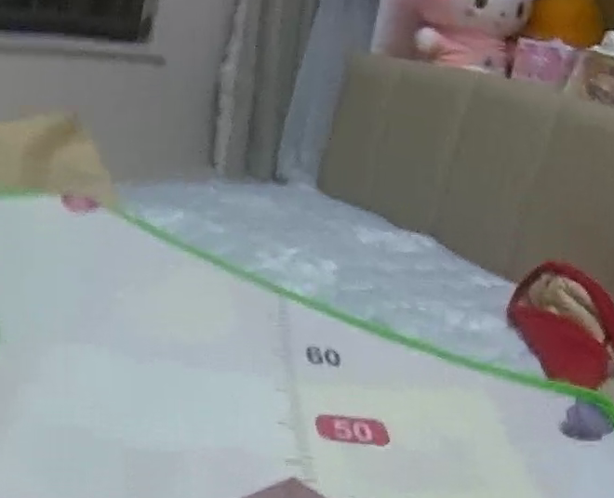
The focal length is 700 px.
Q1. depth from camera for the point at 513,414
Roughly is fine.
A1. approximately 57 centimeters

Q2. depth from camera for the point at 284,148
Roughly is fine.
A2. approximately 225 centimeters

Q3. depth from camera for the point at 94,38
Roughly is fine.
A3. approximately 202 centimeters

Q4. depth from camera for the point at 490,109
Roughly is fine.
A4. approximately 125 centimeters

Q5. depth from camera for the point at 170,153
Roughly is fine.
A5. approximately 226 centimeters

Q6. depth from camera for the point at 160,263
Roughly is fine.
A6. approximately 67 centimeters

